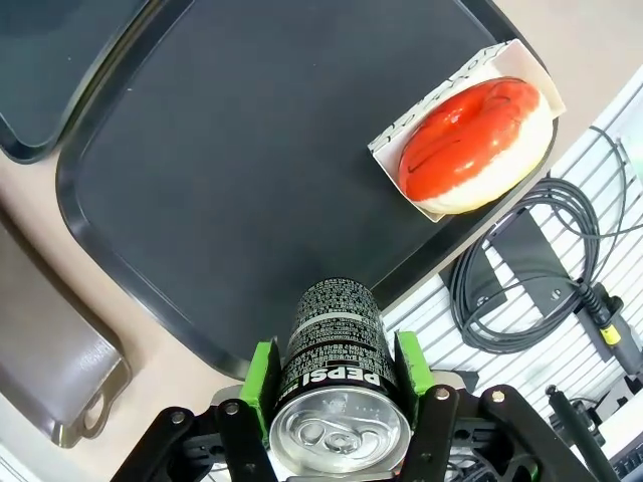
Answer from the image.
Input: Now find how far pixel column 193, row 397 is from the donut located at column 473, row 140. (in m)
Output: 0.324
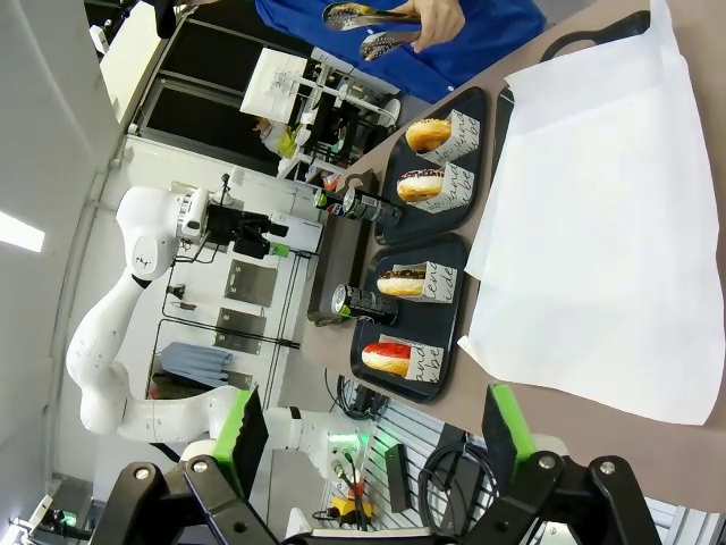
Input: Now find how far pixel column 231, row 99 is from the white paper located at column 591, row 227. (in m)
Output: 4.724
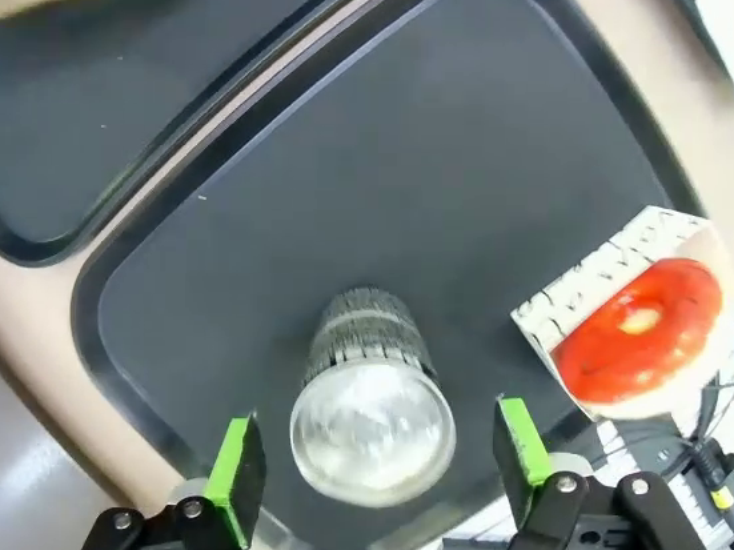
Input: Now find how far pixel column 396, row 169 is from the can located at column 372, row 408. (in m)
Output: 0.133
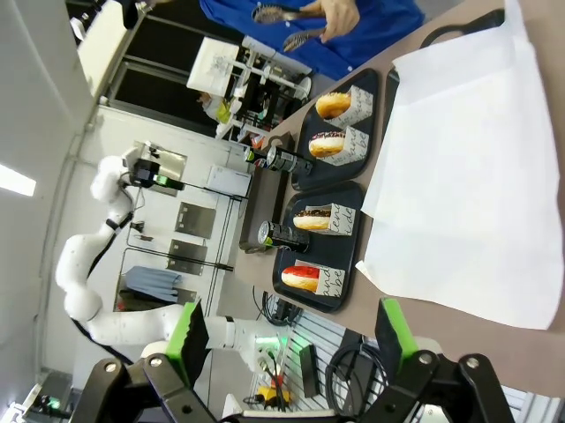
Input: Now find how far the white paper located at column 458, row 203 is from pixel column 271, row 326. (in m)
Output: 0.843
